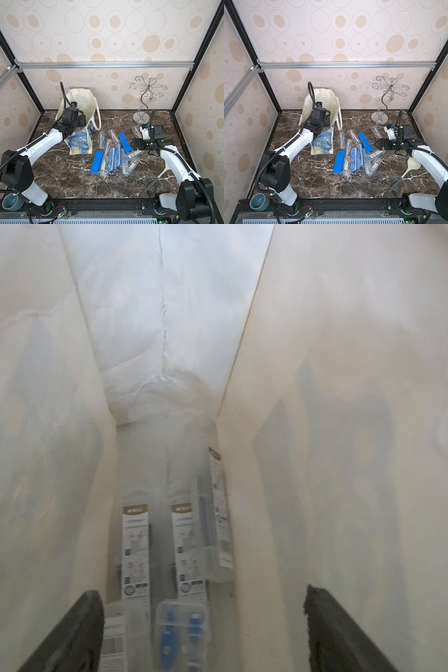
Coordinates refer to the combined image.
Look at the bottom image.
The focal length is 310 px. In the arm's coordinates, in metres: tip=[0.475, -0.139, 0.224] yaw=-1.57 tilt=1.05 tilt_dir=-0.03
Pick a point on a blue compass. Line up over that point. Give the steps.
Blue compass: pixel (180, 635)
Where the gripper would land: (190, 633)
Offset right in the image ≈ -0.007 m
Offset up in the image ≈ -0.001 m
Image right, in the arm's axes = (cos(yaw), sin(yaw)) = (cos(-1.57), sin(-1.57)) = (0.001, -1.000)
Image up, in the arm's axes = (-sin(yaw), cos(yaw)) = (1.000, 0.001)
Move = offset right · image right + offset up · image up = -0.007 · (0.001, -1.000) + (-0.001) · (1.000, 0.001) = (-0.001, 0.007) m
New position = tip + move = (0.475, -0.139) + (-0.001, 0.007) = (0.474, -0.132) m
Distance to move = √((-0.001)² + 0.007²) = 0.007 m
Lined up to begin with (within 0.02 m)? 0.007 < 0.02, so yes
